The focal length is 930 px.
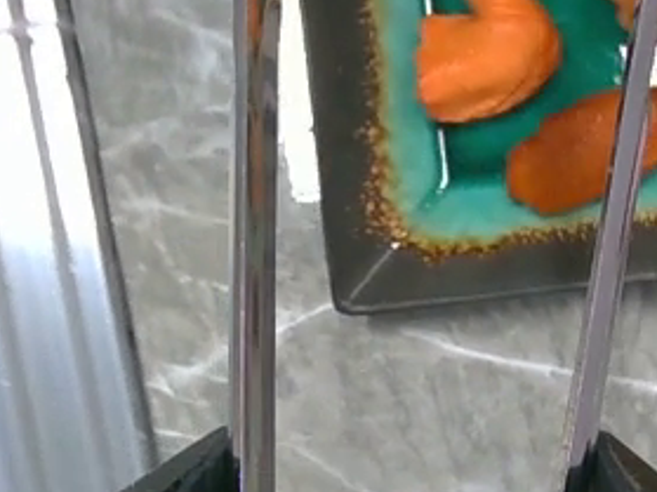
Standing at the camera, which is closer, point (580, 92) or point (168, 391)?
point (580, 92)

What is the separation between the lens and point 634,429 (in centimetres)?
32.5

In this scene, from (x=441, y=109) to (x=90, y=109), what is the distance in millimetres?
143

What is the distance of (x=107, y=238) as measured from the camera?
0.375m

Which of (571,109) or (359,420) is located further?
(359,420)

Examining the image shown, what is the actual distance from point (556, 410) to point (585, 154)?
9.5cm

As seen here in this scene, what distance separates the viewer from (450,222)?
32.7 cm

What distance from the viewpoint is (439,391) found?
34.3cm

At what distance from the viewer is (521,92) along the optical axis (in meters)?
0.316

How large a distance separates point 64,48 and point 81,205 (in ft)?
0.200

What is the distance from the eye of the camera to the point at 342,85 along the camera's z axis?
0.332 metres

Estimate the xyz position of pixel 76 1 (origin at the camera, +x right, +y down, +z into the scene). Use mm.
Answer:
(-95, -93, 378)

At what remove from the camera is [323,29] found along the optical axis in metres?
0.333

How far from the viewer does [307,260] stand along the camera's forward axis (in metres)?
0.355

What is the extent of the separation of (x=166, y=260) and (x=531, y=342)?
143 millimetres

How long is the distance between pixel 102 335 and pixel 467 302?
0.482ft

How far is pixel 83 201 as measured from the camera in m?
0.376

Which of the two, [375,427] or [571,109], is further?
[375,427]

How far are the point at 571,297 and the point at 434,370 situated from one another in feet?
0.189

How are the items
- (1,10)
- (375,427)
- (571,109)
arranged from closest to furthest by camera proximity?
1. (571,109)
2. (375,427)
3. (1,10)

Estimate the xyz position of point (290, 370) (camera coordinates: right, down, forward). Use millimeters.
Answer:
(-14, 48, 356)

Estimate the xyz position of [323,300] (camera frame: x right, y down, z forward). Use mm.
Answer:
(-1, 21, 354)

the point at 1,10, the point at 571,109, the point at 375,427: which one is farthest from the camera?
the point at 1,10
